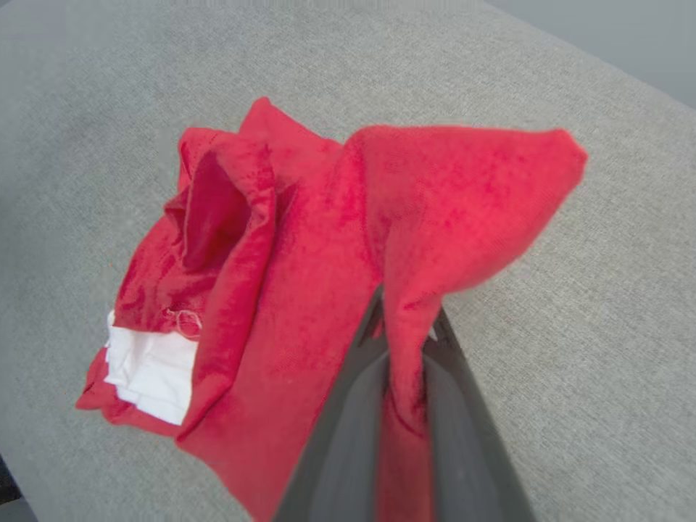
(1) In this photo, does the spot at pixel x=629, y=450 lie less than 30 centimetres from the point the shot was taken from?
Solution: yes
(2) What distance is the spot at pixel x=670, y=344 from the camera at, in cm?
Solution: Maybe 16.4 centimetres.
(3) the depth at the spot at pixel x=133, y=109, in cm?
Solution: Roughly 28.5 centimetres from the viewpoint.
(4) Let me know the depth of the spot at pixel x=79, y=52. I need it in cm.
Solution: Looks like 32.9 centimetres.
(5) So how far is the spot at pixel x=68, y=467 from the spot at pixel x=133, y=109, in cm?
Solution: Just about 24.3 centimetres.
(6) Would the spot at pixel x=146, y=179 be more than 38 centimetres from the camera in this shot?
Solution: no
